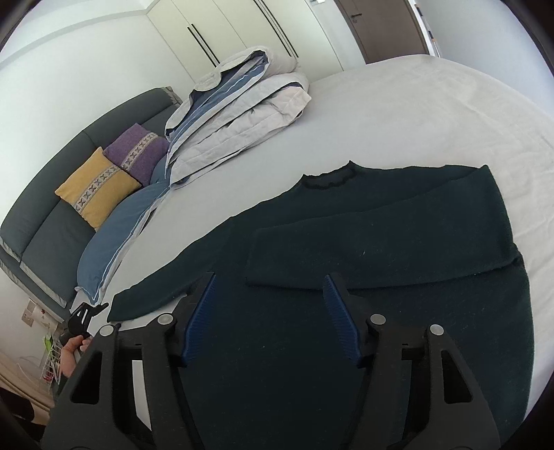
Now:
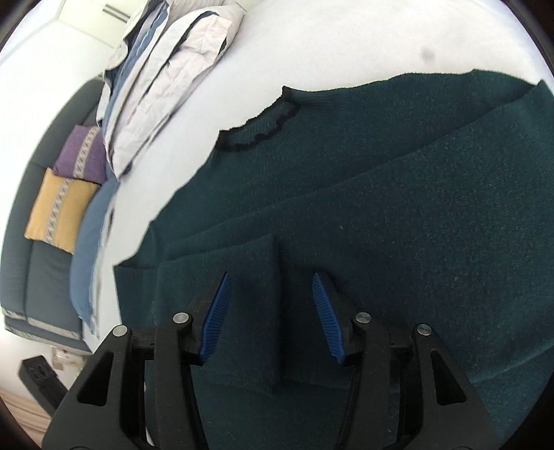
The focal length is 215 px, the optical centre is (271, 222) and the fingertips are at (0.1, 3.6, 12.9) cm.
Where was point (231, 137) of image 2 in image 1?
[311, 180]
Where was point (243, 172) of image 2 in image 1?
[318, 199]
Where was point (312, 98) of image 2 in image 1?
[364, 173]
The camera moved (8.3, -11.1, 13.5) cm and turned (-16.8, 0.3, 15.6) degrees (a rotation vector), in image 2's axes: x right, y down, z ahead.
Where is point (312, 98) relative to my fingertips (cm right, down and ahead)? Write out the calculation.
Match in image 1: (364, 173)
Lens distortion: too large to triangulate
Depth by eye ≈ 15.9 cm
Right of the camera ≈ 3.5 cm
Down from the camera ≈ -10.5 cm
Offset = (right, down, depth) - fingertips = (3.5, -10.5, 15.9) - (0.1, 3.6, 12.9) = (3.4, -14.1, 3.0) cm
Between the fingers? no
